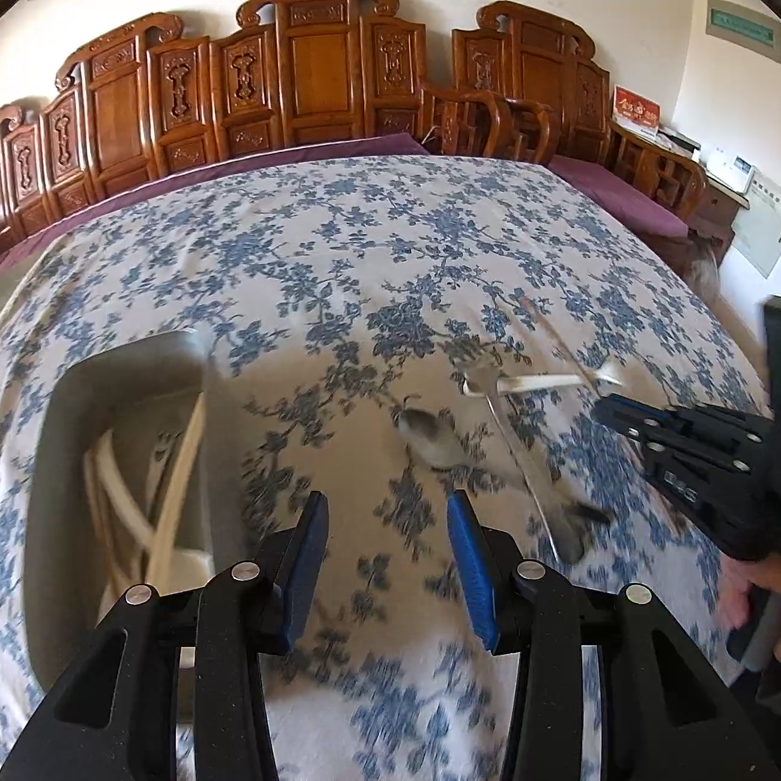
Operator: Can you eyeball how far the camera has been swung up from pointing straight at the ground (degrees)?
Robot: ~38 deg
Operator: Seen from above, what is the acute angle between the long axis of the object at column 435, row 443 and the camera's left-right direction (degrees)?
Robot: ~42 deg
